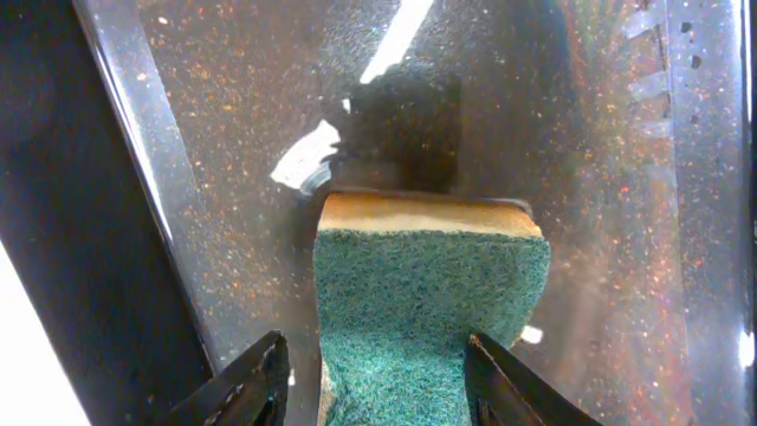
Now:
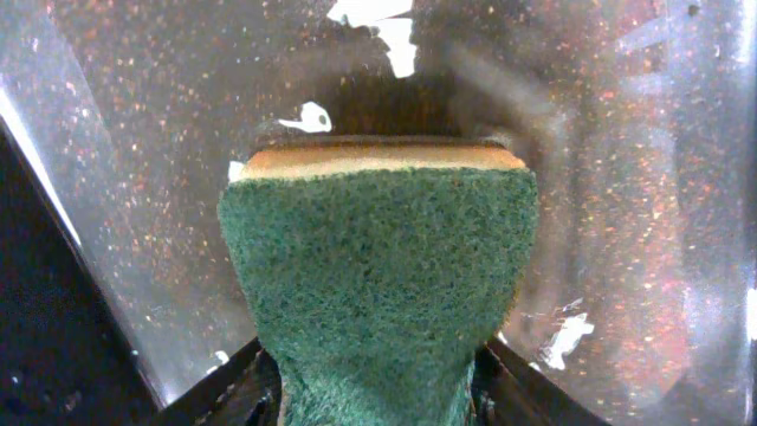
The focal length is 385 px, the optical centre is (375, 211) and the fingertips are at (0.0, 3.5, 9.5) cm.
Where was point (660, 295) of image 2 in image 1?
[662, 347]
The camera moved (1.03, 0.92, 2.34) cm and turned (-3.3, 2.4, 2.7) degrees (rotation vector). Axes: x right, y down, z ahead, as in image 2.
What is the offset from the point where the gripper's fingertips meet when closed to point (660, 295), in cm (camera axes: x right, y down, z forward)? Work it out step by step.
Match in image 1: (662, 347)
Lens distortion: small
Without the rotation = (662, 347) rotated by (3.3, -2.4, -2.7) degrees = (638, 306)
Parallax in x = 638 − 660 = -22 px
Pixels from centre = 638 − 375 = 263 px
Depth = (focal length × move right − pixels from centre × move ahead) ÷ parallax = (385 × 1.03 − 263 × 2.34) ÷ (-22) = (396.55 − 615.42) ÷ (-22) = -218.87 ÷ (-22) = 9.9 cm
Right of the camera = (x − centre x) × depth ÷ focal length = (660 − 375) × 9.9 ÷ 385 = 7.3 cm
Down from the camera = (y − centre y) × depth ÷ focal length = (295 − 211) × 9.9 ÷ 385 = 2.2 cm
Offset = (right, down, depth) − fingertips = (7.3, 2.2, 9.9) − (0.0, 3.5, 9.5) = (7.3, -1.3, 0.4) cm
Between the fingers? no
